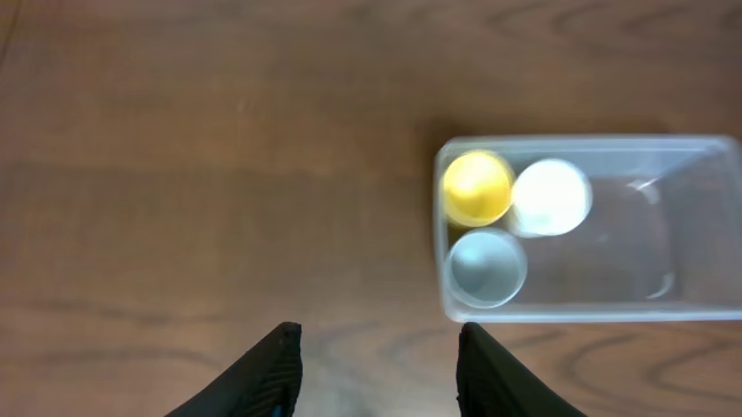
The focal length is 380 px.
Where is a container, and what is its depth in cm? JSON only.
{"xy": [645, 264], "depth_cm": 46.2}
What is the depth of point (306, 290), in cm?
46.7
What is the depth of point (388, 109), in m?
0.519
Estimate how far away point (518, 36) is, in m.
0.538
